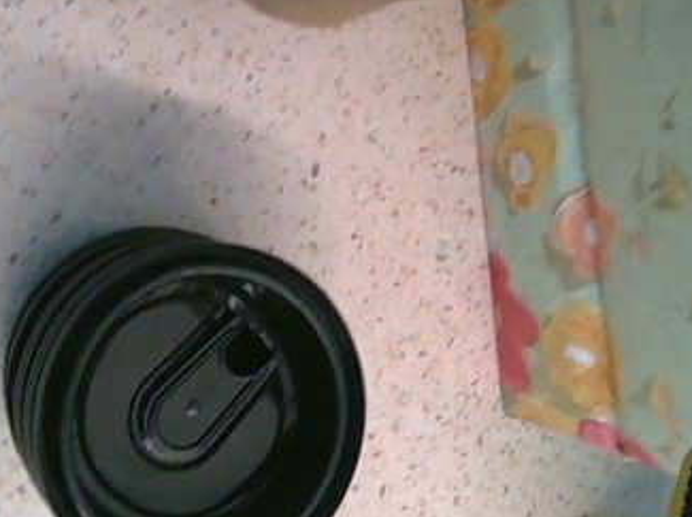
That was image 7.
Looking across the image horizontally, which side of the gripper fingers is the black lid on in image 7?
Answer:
left
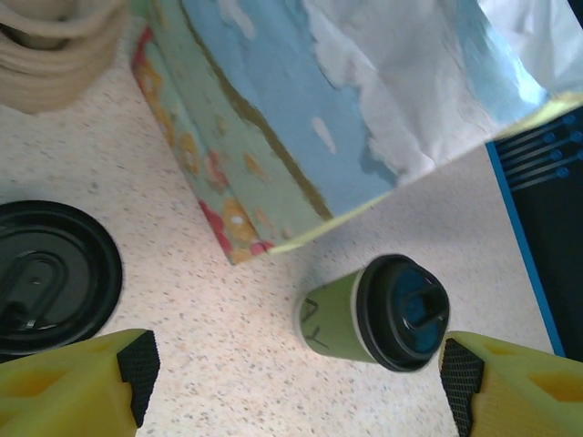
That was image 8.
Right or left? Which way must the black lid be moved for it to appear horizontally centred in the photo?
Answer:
left
